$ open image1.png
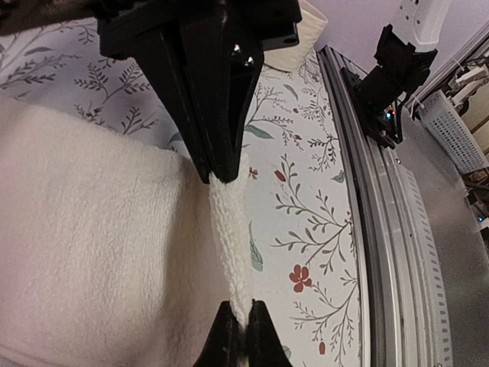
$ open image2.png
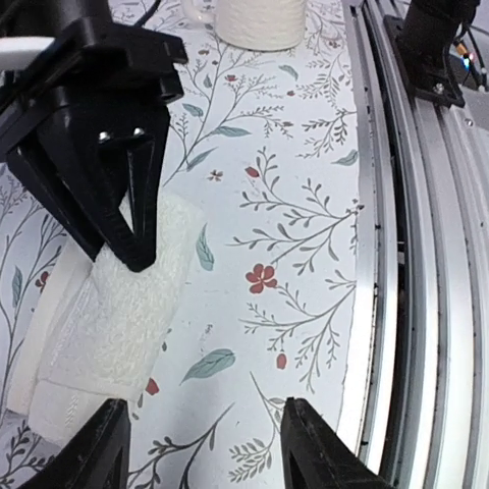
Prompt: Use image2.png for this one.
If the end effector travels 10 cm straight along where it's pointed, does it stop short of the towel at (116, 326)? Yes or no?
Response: no

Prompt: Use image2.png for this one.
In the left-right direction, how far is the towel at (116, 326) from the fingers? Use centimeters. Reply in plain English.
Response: Looks like 3.8 cm left.

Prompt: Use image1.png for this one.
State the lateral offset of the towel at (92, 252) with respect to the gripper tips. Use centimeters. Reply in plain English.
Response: Looks like 6.7 cm left.

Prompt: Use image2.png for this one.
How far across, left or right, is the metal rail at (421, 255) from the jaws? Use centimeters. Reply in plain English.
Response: Looks like 14.4 cm right.

